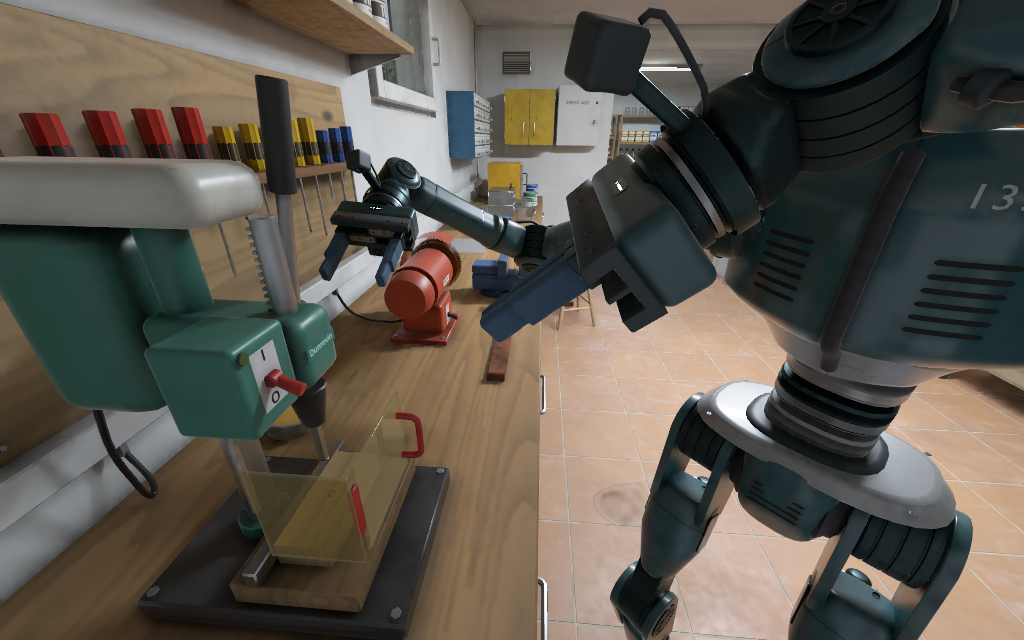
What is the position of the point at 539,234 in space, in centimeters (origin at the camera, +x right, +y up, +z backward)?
(5.4, 16.8, -76.2)

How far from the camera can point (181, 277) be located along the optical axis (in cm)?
35.8

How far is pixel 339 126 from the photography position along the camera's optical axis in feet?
3.472

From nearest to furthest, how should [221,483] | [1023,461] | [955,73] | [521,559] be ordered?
[955,73]
[521,559]
[221,483]
[1023,461]

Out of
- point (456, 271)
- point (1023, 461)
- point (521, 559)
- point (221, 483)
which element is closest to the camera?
point (521, 559)

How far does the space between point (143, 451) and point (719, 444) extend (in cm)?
92.2

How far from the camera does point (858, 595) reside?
0.556 meters

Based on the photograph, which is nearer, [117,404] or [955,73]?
[955,73]

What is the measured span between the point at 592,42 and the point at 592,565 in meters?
1.568

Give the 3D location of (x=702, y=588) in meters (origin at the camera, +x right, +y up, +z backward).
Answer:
(0.636, -0.896, -1.291)

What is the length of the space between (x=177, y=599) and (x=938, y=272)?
0.802 meters

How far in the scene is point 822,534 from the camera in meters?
0.550

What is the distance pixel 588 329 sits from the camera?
119.63 inches

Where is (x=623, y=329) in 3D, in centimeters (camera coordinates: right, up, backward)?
(87.8, -7.5, -304.6)

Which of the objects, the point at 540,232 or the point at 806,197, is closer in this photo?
the point at 806,197

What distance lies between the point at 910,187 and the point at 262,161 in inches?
36.33

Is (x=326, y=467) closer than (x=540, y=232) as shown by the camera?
Yes

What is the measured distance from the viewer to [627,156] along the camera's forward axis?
9.37 inches

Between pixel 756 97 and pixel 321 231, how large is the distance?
109.3 cm

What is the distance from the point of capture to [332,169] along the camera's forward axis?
0.952 m

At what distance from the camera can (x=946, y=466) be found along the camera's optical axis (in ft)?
5.880

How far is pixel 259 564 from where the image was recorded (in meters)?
0.411

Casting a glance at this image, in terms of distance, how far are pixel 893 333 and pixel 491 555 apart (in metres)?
0.496
